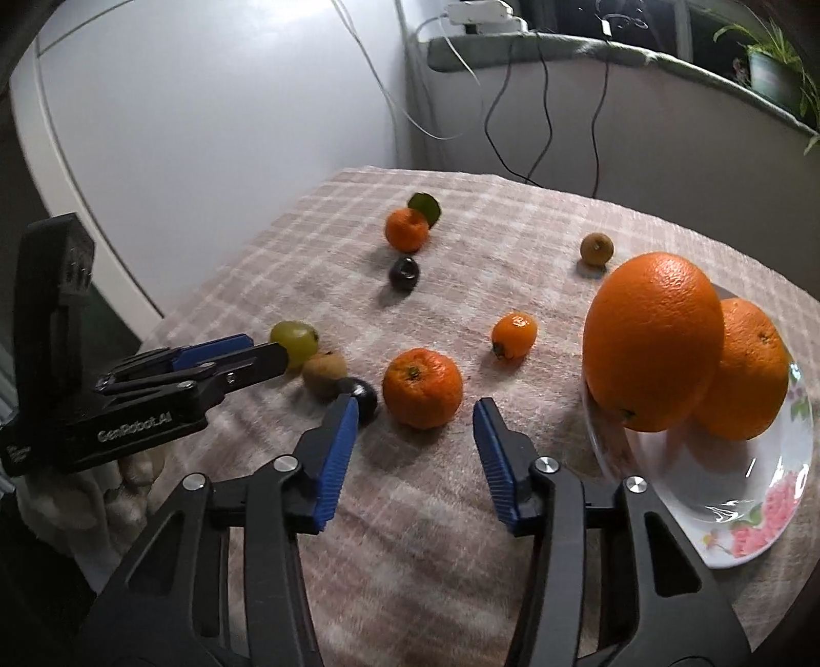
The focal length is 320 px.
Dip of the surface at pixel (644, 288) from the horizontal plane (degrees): 31
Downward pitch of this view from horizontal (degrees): 49
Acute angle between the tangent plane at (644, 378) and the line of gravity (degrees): 31
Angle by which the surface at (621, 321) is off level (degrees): 54
